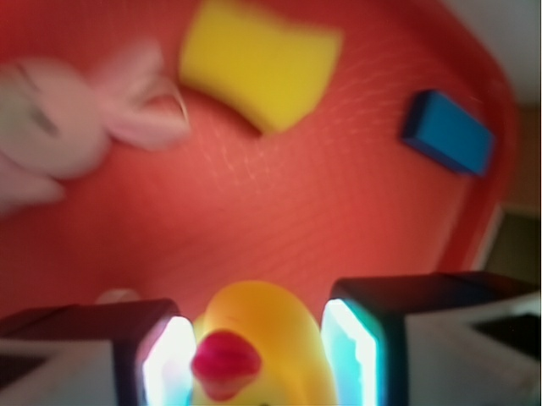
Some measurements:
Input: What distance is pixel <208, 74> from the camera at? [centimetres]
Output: About 9.7cm.
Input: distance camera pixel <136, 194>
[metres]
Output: About 0.124m.
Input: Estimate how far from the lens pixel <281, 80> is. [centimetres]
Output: About 10.1cm.
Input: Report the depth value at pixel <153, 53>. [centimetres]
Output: About 10.0cm.
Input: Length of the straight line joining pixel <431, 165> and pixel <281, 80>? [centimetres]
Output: About 12.0cm.
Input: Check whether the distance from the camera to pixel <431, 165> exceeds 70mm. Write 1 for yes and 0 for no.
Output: 1
